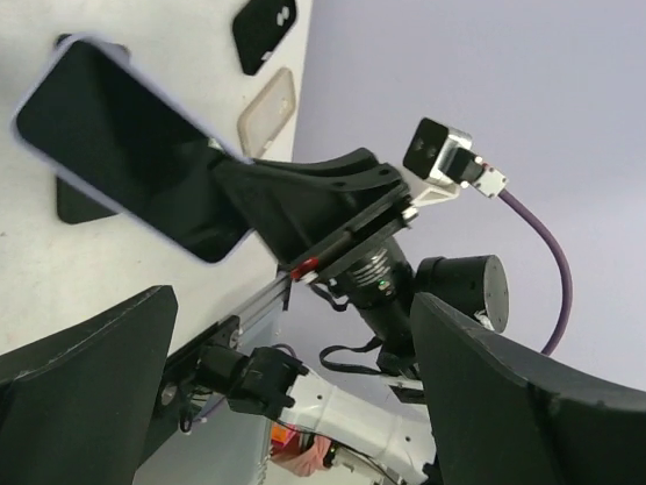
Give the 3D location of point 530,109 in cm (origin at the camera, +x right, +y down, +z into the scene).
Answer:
(31.5, -20.2, 70.4)

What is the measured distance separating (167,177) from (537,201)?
63.8 centimetres

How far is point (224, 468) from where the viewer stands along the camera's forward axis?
0.86 meters

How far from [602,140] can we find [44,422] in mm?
788

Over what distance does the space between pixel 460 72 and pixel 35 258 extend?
63.9 centimetres

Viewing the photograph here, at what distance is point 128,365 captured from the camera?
0.11 meters

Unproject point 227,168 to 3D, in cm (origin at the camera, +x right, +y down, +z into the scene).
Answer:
(-5.8, -4.5, 27.4)

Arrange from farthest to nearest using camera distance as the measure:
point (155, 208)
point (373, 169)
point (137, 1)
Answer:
point (137, 1), point (373, 169), point (155, 208)

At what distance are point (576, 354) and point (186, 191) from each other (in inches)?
29.48

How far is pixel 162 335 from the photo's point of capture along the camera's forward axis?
13.6 centimetres

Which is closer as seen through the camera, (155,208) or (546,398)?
(546,398)

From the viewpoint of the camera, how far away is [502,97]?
71.0 cm

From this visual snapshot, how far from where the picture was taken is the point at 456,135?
12.49 inches

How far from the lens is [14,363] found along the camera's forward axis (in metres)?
0.08

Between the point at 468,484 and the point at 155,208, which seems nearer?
the point at 468,484

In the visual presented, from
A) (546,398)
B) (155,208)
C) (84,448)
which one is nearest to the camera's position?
(546,398)

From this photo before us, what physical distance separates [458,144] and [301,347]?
0.70 m

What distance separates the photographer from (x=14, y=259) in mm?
332

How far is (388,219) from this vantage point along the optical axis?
0.979ft

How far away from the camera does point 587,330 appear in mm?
765

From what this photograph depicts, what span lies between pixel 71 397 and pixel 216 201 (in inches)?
8.39

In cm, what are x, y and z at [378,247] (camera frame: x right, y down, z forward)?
(3.8, 0.3, 32.1)

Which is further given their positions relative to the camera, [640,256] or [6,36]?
[640,256]
